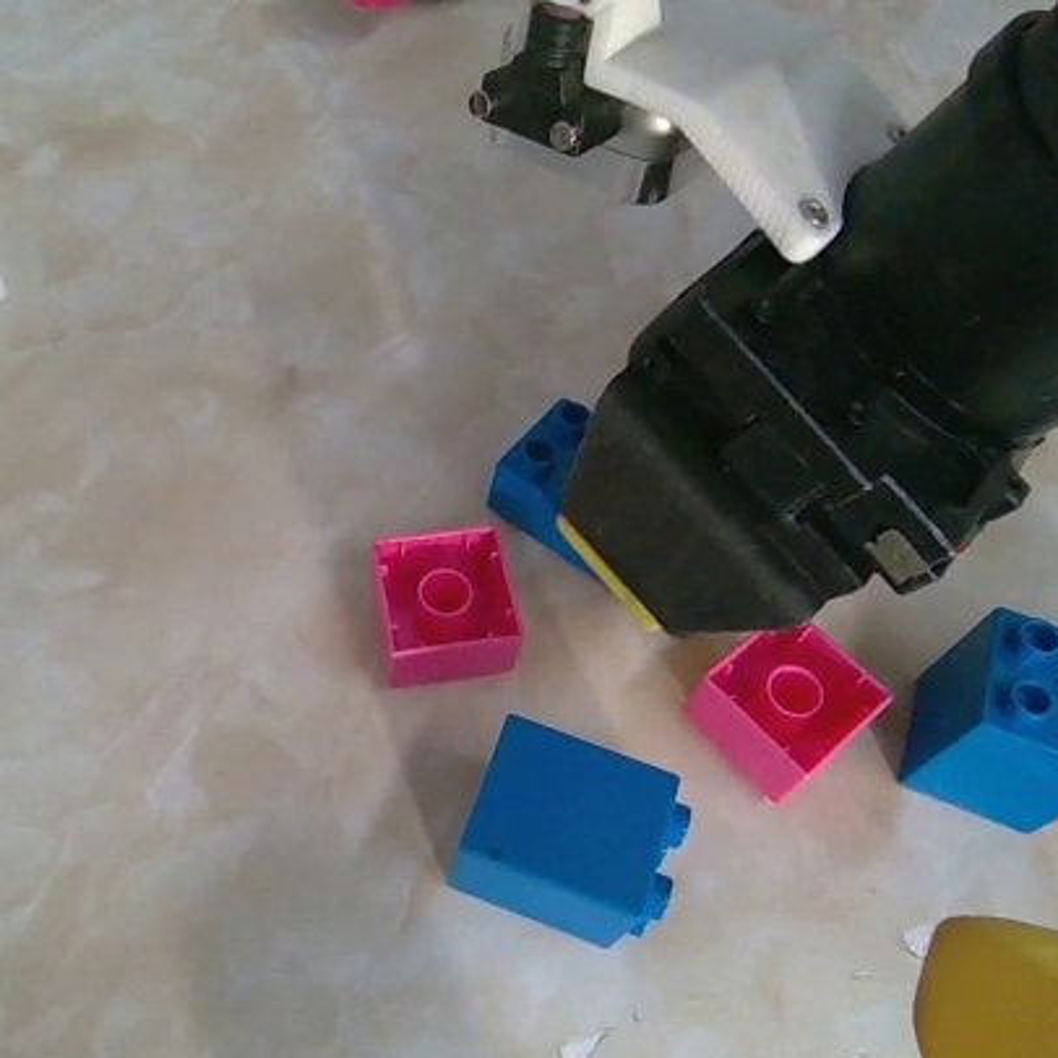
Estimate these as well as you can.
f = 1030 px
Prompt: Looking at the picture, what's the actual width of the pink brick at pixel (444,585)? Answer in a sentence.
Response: Edge to edge, the pink brick at pixel (444,585) spans 3.2 centimetres.

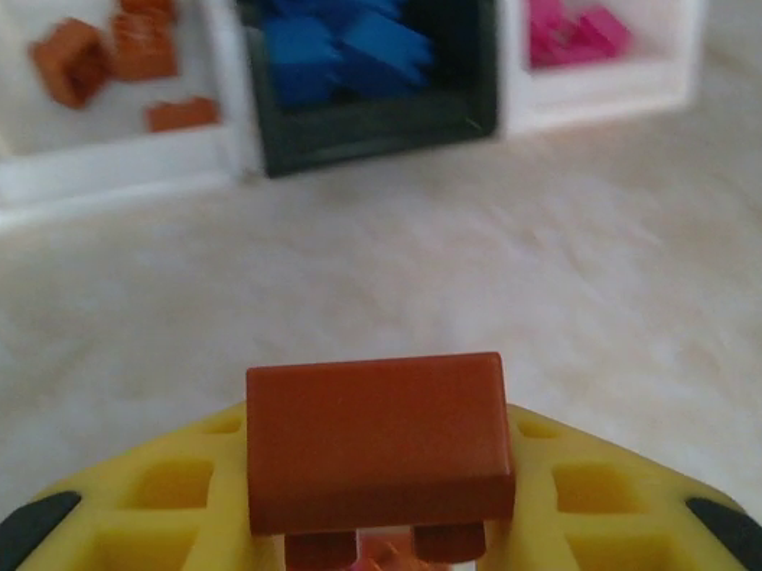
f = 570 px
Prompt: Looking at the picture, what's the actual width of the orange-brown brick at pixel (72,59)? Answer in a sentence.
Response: Edge to edge, the orange-brown brick at pixel (72,59) spans 3.5 centimetres.

